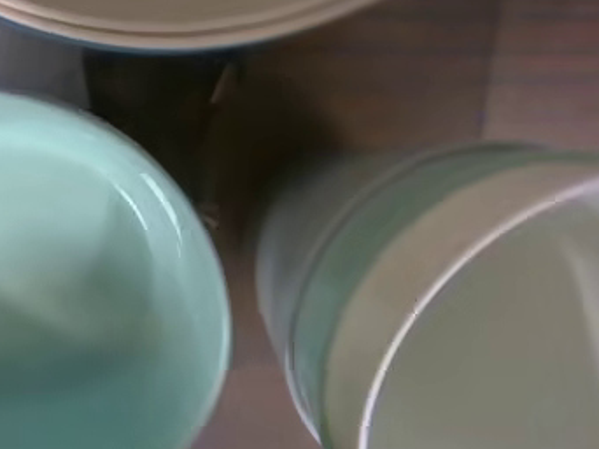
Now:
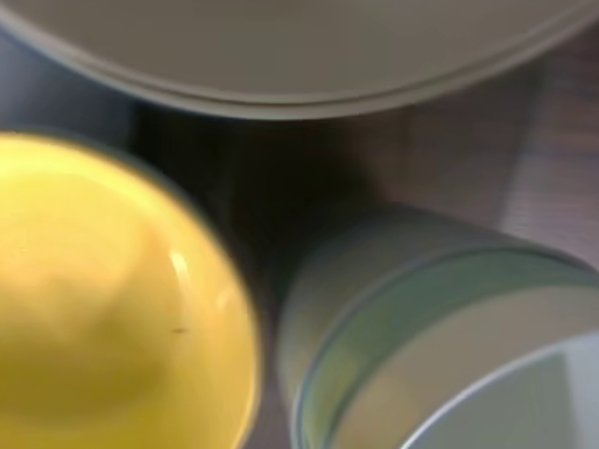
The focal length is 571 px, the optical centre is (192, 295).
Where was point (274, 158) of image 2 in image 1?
[232, 103]
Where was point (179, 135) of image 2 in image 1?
[133, 88]
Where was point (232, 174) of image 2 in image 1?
[191, 124]
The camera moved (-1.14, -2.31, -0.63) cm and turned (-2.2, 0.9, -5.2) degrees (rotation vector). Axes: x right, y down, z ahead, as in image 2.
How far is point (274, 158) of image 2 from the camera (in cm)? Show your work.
Same point in image 1: (232, 103)
Lens distortion: small
With the camera's turn undone = (232, 103) rotated by (2.2, -0.9, 5.2) degrees = (242, 83)
Parallax in y = 83 − 158 = -75 px
Pixels from centre = 83 − 295 = -212 px
Depth = (focal length × move down − pixels from centre × move ahead) ÷ parallax = (571 × (-2.31) − (-212) × (-0.63)) ÷ (-75) = (-1319.01 − 133.56) ÷ (-75) = -1452.57 ÷ (-75) = 19.4 cm
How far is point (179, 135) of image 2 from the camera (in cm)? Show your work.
Same point in image 1: (133, 88)
Lens distortion: small
With the camera's turn undone = (133, 88) rotated by (2.2, -0.9, 5.2) degrees = (143, 58)
Parallax in y = 58 − 135 = -77 px
Pixels from centre = 58 − 295 = -237 px
Depth = (focal length × move down − pixels from centre × move ahead) ÷ parallax = (571 × (-2.31) − (-237) × (-0.63)) ÷ (-77) = (-1319.01 − 149.31) ÷ (-77) = -1468.32 ÷ (-77) = 19.1 cm
